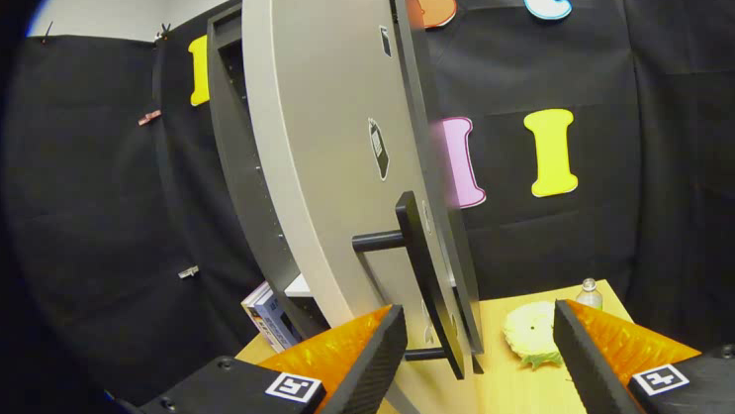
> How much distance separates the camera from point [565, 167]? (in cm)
The camera is separated from point [565, 167] by 83.6 cm.
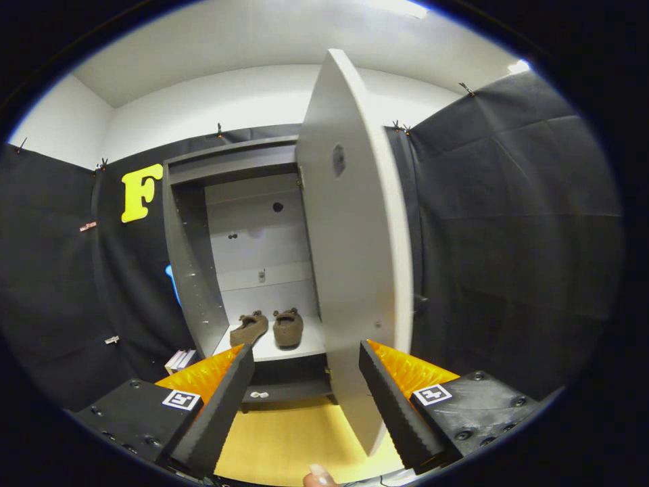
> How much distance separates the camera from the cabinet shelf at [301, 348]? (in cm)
The camera is separated from the cabinet shelf at [301, 348] by 52.8 cm.
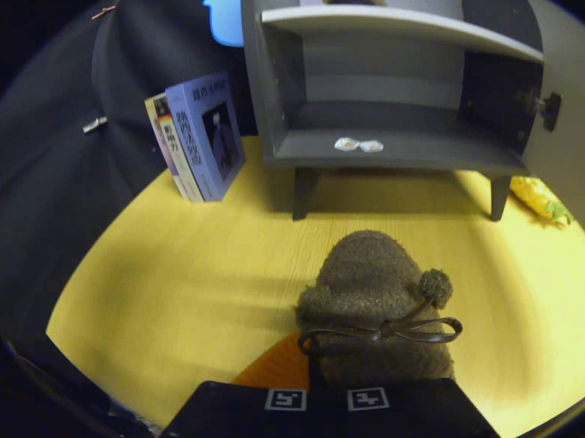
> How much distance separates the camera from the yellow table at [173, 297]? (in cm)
The camera is separated from the yellow table at [173, 297] by 27.6 cm.
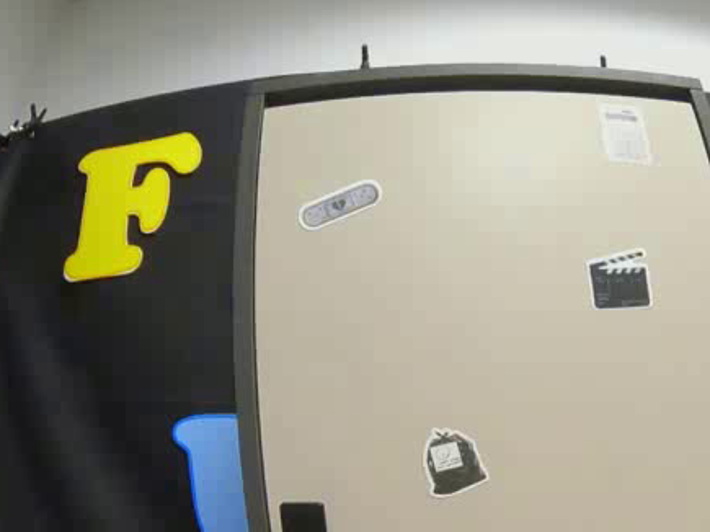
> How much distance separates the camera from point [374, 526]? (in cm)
The camera is separated from point [374, 526] by 31.0 cm.
